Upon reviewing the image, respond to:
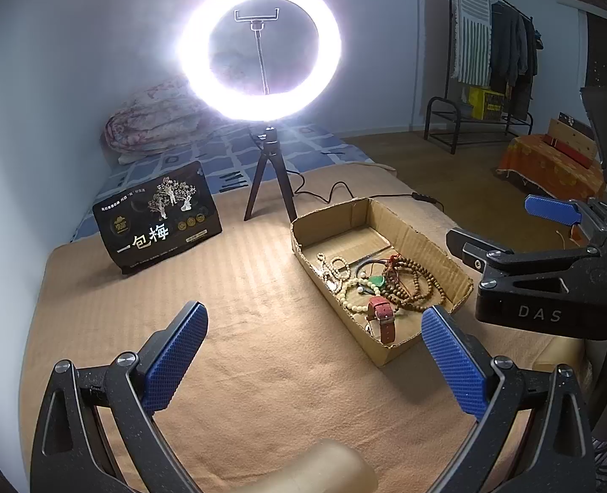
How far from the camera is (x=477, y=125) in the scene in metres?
2.00

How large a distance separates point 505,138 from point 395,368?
9.545 ft

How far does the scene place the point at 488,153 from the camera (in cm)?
163.9

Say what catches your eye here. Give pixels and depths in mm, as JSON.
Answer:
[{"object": "tripod", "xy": [281, 181], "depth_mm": 481}, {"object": "open cardboard box", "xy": [428, 243], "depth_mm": 371}, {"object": "green pendant", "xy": [376, 281], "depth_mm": 381}, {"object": "black snack bag", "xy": [158, 217], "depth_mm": 431}, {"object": "red-strapped watch", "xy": [383, 315], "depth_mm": 280}]

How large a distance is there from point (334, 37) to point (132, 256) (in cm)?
52.9

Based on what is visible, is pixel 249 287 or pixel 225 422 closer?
pixel 225 422

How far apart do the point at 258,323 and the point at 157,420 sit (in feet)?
0.67

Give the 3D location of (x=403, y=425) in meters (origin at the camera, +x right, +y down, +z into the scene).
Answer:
(0.111, 0.207, 0.232)

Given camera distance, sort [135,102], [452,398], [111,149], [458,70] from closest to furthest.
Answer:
1. [452,398]
2. [135,102]
3. [111,149]
4. [458,70]

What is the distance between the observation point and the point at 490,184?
1258mm

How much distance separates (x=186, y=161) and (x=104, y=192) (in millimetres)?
372

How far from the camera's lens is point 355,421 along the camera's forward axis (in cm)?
24.4

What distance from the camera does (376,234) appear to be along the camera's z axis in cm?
47.1

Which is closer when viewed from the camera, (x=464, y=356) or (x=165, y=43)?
(x=464, y=356)

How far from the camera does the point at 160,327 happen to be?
0.35 m

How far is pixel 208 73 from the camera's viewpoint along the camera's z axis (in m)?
0.33

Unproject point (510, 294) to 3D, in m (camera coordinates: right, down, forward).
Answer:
(0.092, 0.023, 0.088)

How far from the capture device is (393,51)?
149.8 cm
